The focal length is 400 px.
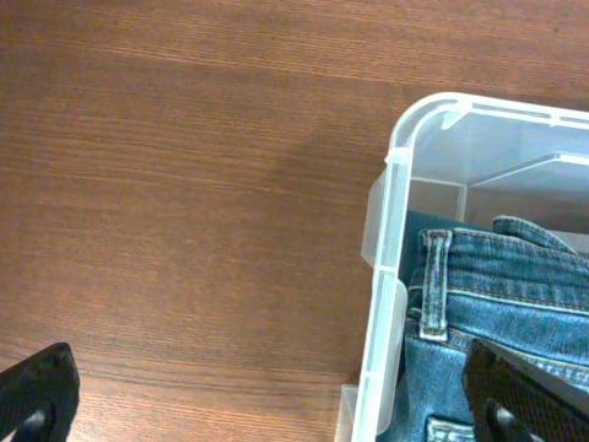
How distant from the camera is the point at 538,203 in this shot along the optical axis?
0.330 metres

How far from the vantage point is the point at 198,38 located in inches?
13.12

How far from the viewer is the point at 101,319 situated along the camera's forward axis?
318 millimetres

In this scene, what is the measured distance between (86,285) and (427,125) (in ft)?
0.931

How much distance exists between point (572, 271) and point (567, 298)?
0.061 ft

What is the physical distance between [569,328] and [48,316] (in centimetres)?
36.5

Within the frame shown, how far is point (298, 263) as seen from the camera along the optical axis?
325 millimetres

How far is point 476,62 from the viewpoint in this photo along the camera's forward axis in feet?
1.111

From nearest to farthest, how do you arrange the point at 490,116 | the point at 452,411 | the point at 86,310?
the point at 490,116, the point at 452,411, the point at 86,310

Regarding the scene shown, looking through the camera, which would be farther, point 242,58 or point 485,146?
point 242,58

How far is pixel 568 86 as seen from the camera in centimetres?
34.0

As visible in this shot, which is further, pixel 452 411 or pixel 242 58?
pixel 242 58

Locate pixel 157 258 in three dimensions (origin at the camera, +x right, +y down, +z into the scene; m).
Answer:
(-0.113, 0.031, 0.322)

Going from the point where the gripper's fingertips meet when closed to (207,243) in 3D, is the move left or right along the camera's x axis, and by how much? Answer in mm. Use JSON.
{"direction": "left", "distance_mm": 65}

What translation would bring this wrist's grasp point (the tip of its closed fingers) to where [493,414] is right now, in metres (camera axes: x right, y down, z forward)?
(0.048, 0.007, -0.009)

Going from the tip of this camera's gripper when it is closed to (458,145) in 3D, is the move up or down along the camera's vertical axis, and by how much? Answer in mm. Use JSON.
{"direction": "up", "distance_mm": 79}

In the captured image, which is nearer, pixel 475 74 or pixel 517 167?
pixel 517 167

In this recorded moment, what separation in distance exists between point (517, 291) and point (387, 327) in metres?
0.086

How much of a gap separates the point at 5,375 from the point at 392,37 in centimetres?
35.0

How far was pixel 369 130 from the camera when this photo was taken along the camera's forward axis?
1.093 feet

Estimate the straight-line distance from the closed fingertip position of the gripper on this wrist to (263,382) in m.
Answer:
0.245

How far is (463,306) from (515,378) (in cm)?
15.2

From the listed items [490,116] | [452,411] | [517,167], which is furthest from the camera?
[517,167]

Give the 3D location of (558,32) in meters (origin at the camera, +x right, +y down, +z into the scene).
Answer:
(0.220, -0.157, 0.342)

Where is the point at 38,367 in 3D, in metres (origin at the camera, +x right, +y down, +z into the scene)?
(-0.052, 0.030, 0.078)

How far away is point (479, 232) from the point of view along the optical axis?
23.4cm

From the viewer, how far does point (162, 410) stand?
0.316m
